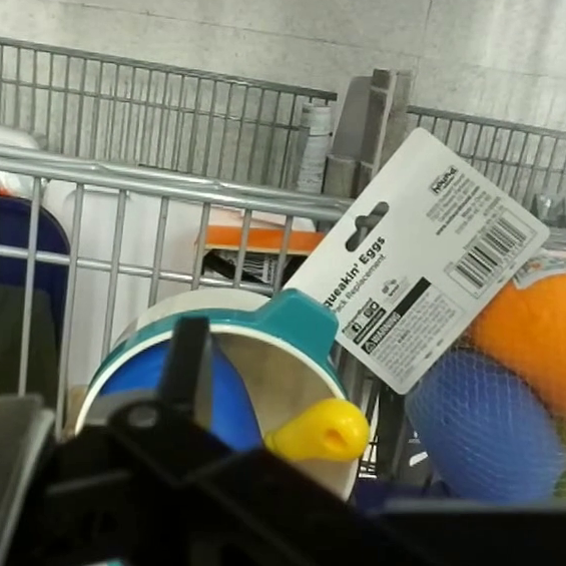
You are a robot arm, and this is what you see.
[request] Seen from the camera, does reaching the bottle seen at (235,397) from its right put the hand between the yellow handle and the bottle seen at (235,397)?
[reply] yes
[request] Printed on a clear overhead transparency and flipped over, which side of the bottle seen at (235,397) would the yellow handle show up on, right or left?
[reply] left
